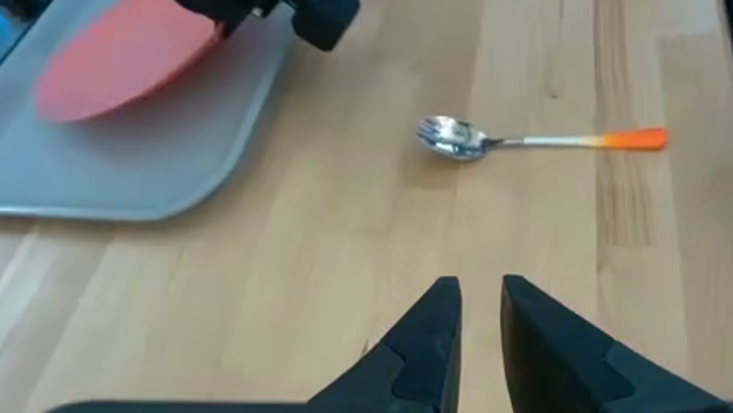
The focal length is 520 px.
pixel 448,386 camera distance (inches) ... 2.6
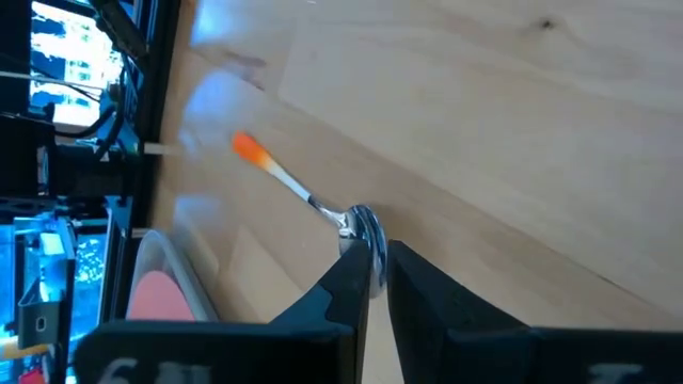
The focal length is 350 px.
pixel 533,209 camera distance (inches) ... 4.6
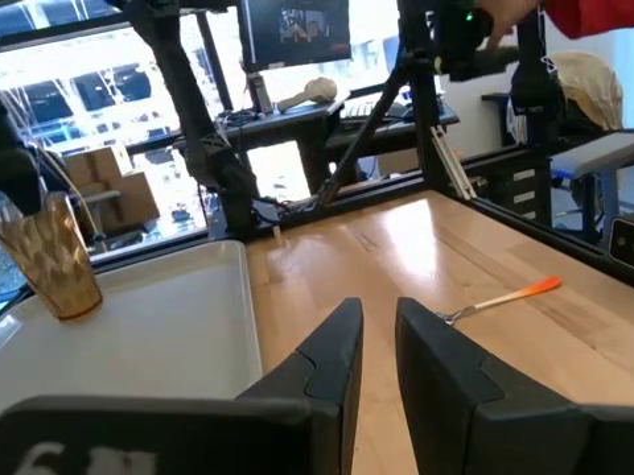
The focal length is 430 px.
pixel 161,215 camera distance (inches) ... 114.9
